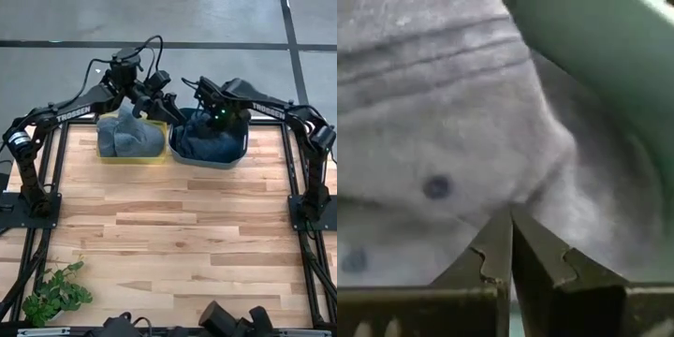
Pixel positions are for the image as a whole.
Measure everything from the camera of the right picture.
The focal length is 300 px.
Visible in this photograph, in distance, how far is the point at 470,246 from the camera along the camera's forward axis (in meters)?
0.075

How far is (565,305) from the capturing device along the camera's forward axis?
55 millimetres

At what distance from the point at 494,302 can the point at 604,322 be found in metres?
0.017

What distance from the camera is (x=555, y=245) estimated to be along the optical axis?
76 millimetres

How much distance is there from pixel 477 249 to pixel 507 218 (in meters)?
0.025

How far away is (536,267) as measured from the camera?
72mm

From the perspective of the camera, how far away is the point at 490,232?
0.084m

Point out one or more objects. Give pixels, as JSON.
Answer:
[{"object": "teal wall", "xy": [629, 104]}, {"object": "hat", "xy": [368, 141]}]

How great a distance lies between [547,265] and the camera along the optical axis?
6.6cm

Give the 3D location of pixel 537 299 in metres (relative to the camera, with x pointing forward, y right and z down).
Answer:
(0.072, 0.007, 0.031)

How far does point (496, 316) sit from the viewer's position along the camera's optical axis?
0.036 metres

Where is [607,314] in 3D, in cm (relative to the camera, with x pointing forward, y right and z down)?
(4.1, 1.3, 1.9)

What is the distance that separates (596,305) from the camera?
44 mm
